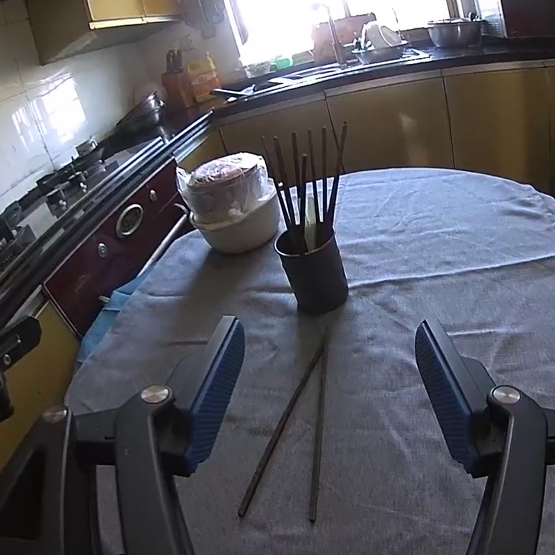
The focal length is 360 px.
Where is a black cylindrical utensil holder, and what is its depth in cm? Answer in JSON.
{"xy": [314, 273], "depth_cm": 45.4}
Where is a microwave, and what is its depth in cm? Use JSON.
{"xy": [515, 9], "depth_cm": 112.0}
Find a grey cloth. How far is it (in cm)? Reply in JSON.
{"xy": [485, 257], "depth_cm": 49.4}
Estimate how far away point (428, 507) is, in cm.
23.5
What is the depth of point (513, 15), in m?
1.136
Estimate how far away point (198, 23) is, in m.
1.588
